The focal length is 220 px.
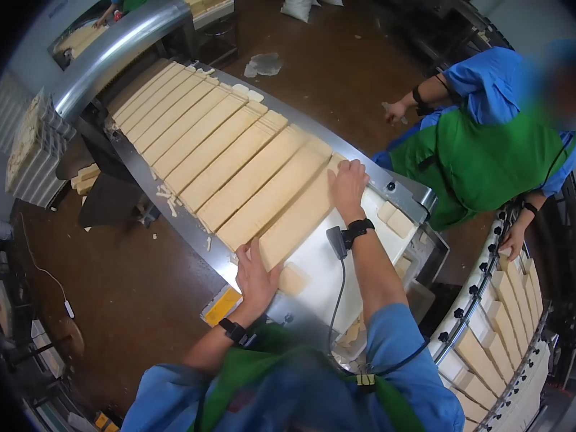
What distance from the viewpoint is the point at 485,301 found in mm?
575

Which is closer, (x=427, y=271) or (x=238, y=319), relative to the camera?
(x=238, y=319)

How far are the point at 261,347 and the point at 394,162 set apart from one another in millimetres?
866

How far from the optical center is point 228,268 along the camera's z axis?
0.587 metres

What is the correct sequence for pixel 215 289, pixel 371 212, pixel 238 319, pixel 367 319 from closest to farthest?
1. pixel 367 319
2. pixel 238 319
3. pixel 371 212
4. pixel 215 289

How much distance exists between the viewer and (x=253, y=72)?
6.186 feet

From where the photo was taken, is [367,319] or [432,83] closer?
[367,319]

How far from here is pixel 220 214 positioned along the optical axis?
55.9 centimetres

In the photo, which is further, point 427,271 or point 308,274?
point 427,271

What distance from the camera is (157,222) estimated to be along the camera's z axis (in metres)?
1.512

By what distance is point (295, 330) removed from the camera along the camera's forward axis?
0.530 m

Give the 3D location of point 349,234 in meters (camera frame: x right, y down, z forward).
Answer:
(0.132, 0.040, 0.460)

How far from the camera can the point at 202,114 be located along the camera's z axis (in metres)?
0.646

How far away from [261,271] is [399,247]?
15.83 inches

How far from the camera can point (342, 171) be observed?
20.97 inches

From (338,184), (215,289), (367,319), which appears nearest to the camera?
(367,319)

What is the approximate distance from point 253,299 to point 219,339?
11.6cm

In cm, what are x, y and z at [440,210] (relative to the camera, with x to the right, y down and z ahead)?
(59.3, -2.8, 71.6)

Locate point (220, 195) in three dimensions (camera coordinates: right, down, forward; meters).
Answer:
(-0.180, -0.055, 0.572)

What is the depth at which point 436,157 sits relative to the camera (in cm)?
59.2

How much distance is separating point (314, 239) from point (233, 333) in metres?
0.319

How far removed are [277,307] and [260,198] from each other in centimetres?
28.4

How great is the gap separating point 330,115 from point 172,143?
158.9 cm
